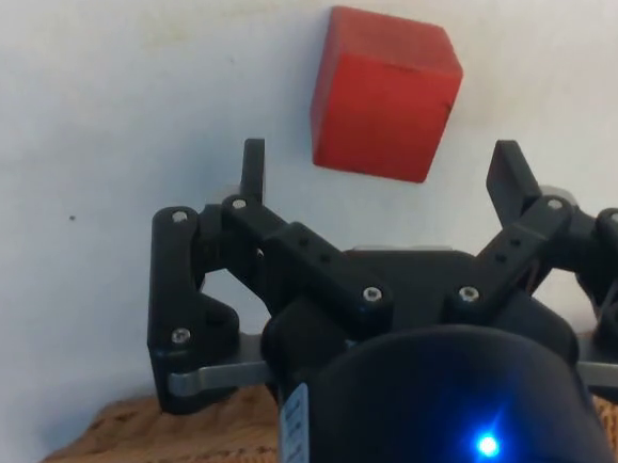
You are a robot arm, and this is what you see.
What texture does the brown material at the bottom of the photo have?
A rough, woven-looking texture
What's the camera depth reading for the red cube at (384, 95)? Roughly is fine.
Around 24 cm.
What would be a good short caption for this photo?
A black robot gripper with its fingers open reaches toward a red block.
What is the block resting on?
The block is resting on a white surface.
